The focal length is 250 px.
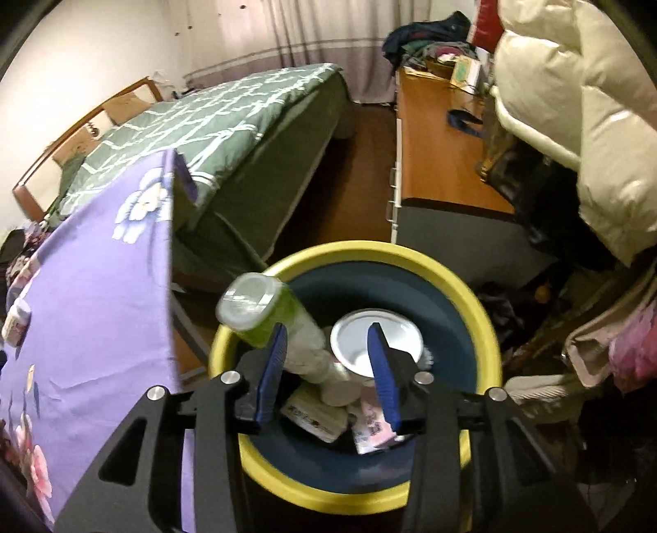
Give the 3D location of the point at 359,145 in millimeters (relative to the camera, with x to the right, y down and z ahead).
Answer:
(264, -953, 1792)

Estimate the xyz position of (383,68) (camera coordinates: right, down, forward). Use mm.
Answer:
(571, -1974, 1872)

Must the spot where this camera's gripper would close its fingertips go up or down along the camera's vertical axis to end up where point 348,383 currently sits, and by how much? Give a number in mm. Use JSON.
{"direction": "down", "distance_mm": 95}

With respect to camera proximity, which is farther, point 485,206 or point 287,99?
point 287,99

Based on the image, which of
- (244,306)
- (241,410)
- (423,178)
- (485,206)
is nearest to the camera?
(241,410)

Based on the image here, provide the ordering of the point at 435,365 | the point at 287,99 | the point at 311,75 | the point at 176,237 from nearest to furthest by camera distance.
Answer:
the point at 435,365
the point at 176,237
the point at 287,99
the point at 311,75

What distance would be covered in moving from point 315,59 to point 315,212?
1939mm

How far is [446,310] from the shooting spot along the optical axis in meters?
0.216

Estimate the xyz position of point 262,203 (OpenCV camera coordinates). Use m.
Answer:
(-0.210, -0.213, 0.802)

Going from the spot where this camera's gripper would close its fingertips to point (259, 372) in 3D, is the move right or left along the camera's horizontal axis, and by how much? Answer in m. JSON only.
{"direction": "left", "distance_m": 0.024}

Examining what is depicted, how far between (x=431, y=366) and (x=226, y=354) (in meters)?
0.217

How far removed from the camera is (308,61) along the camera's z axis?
1982mm

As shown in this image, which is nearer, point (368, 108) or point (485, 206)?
point (485, 206)

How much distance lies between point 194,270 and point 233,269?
0.114m

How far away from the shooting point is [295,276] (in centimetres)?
24.1

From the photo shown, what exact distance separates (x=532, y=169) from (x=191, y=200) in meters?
0.623

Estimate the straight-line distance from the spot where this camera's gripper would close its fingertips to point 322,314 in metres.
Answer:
0.149

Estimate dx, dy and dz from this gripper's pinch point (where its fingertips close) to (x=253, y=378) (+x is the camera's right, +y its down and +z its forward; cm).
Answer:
(-2.5, 0.1, -5.3)

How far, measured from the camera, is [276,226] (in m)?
0.895

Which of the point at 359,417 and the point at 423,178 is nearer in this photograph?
the point at 359,417

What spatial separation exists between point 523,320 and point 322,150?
120.7 centimetres

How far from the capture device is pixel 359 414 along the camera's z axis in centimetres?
26.6

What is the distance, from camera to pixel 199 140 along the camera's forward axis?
0.798 m

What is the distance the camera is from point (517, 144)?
343 millimetres

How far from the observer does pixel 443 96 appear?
34.12 inches

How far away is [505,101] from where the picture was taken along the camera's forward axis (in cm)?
19.0

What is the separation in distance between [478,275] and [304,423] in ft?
1.812
